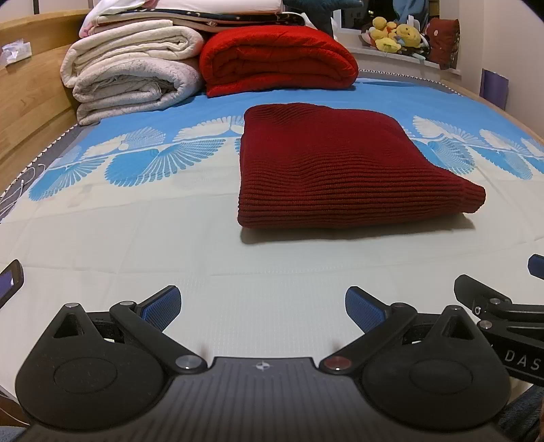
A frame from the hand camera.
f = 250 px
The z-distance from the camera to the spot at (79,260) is 29.0 cm.
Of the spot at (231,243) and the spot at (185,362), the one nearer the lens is the spot at (185,362).
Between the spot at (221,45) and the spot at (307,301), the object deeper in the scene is the spot at (221,45).
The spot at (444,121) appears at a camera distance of 61.8 cm.
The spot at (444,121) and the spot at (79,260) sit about 99.2 cm from each other.
